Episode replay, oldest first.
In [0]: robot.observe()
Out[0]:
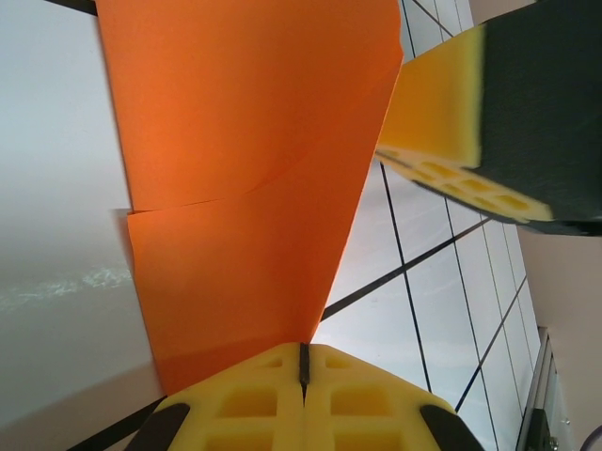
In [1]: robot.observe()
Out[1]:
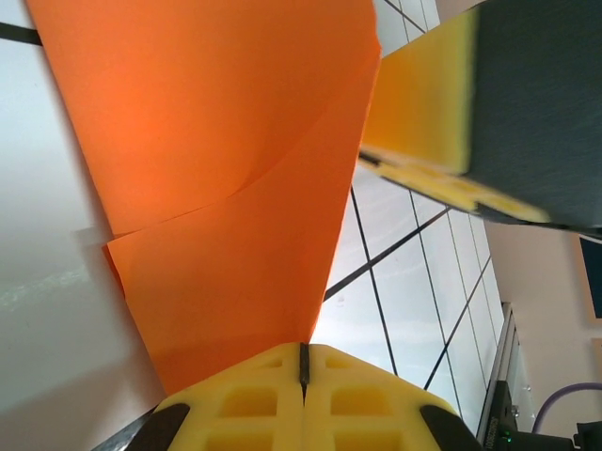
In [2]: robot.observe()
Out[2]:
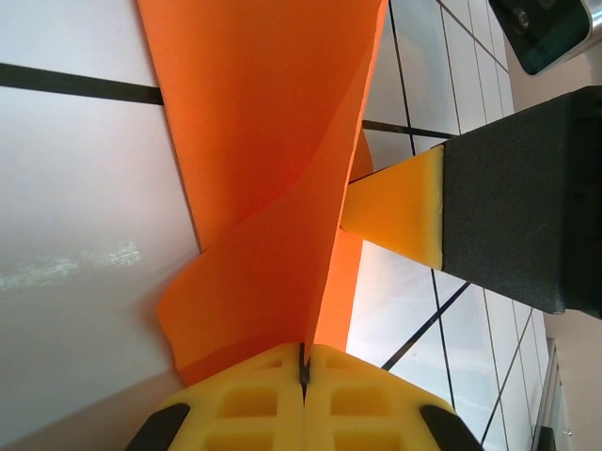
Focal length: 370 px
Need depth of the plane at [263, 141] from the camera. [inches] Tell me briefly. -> 3.7 inches.
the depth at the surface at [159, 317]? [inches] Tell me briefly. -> The depth is 3.1 inches.
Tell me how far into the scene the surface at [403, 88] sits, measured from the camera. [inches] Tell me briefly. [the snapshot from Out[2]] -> 7.8 inches or so.
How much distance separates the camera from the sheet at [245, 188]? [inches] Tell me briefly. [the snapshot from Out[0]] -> I'd say 4.5 inches.
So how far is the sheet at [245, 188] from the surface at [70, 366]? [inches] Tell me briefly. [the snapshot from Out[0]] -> My estimate is 2.5 inches.
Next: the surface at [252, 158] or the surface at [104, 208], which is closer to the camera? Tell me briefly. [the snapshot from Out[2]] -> The surface at [104, 208] is in front.
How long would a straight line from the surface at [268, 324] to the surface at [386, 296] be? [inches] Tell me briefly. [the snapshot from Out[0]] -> Just about 3.7 inches.
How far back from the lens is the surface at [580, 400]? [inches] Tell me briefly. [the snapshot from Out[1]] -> 23.5 inches or so.
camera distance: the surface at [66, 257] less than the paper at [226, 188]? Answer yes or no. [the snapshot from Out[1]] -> Yes
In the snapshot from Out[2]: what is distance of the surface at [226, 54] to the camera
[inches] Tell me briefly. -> Maybe 3.4 inches.
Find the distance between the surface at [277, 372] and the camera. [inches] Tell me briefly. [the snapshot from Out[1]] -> It's about 3.0 inches away.
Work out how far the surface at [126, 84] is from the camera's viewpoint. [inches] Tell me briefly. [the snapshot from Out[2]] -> 3.1 inches, roughly.
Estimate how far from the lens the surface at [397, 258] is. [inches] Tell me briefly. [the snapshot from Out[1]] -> 9.9 inches.
